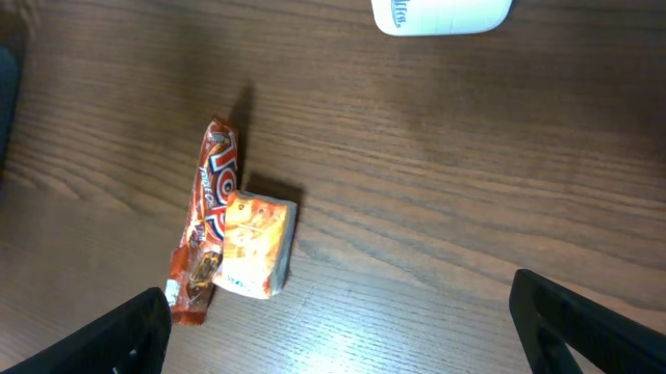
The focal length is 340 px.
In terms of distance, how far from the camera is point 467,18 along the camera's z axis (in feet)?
0.752

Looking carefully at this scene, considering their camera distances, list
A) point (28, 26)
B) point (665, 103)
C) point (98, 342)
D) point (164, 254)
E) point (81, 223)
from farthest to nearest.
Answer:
point (28, 26) > point (81, 223) > point (164, 254) > point (665, 103) > point (98, 342)

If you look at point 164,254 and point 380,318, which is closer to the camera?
point 380,318

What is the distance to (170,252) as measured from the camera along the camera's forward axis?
0.999 feet

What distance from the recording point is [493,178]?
0.237 metres

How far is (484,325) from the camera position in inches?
9.14

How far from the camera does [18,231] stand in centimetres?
35.8

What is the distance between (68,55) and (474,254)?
0.439m

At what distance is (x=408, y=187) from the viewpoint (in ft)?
0.826

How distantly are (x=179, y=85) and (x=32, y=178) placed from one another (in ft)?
0.661

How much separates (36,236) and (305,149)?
308 millimetres

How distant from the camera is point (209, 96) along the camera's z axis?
30.4cm

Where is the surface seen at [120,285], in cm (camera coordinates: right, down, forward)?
(-19.9, 9.5, 31.8)

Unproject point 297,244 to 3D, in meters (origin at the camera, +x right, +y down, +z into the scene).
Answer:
(-0.026, 0.048, 0.272)

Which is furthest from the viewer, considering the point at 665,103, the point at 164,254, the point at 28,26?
the point at 28,26

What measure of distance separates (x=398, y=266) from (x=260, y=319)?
0.122 meters

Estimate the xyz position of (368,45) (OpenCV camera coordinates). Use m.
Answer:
(0.031, -0.111, 0.267)

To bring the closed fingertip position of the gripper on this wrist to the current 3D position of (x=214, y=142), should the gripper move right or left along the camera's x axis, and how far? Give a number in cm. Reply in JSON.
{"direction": "left", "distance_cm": 8.4}

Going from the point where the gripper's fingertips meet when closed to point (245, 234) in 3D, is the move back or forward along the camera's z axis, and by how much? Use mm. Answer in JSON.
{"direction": "forward", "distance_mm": 155}

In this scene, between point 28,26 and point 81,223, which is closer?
point 81,223

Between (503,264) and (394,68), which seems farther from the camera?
(394,68)

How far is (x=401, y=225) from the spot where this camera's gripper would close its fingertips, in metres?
0.165

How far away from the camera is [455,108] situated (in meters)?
0.246

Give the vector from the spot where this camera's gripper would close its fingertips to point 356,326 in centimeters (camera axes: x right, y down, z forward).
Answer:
(2.0, 7.3, 16.1)

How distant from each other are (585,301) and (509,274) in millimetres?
177

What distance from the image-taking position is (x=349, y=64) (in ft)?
0.887

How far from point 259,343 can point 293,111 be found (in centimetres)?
19.3
